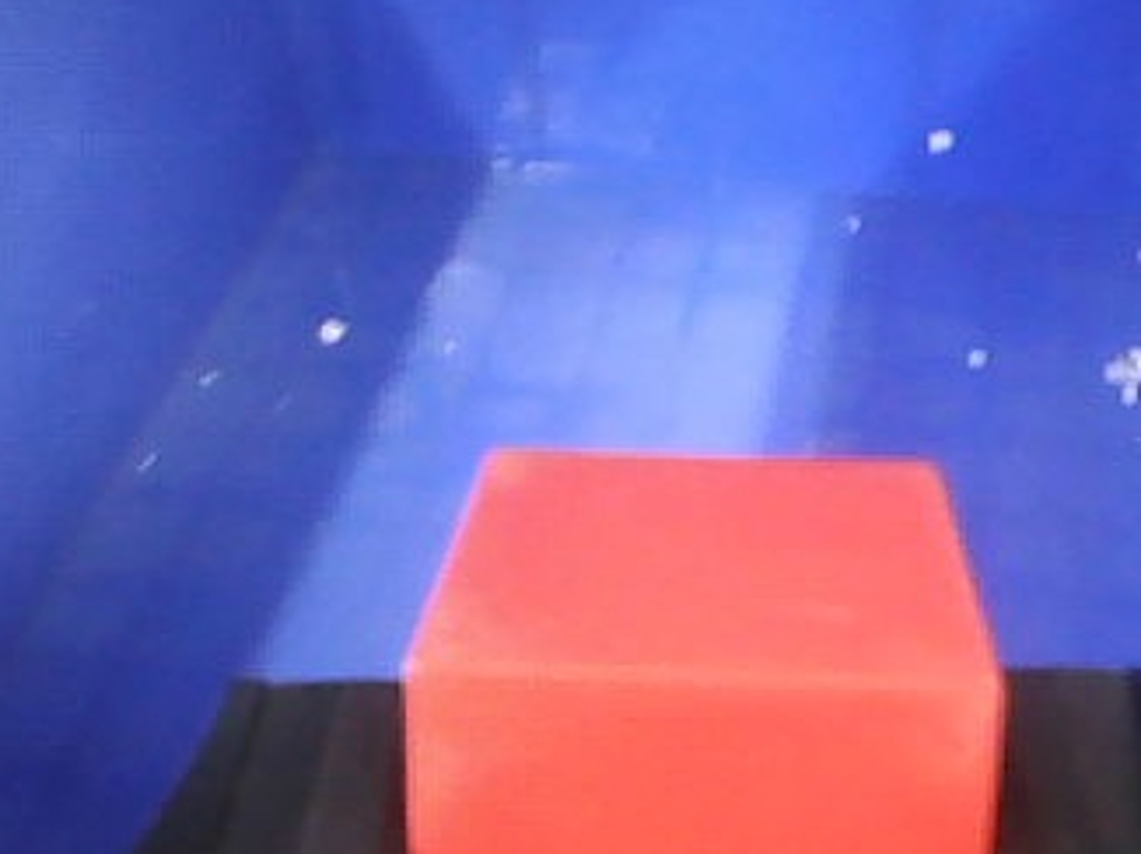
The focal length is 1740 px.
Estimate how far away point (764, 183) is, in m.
0.598
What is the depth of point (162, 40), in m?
0.506
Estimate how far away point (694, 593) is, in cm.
10.7
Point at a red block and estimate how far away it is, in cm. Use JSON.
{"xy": [705, 694], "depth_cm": 10.0}
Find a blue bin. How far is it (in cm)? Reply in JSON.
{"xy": [386, 92], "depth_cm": 60.7}
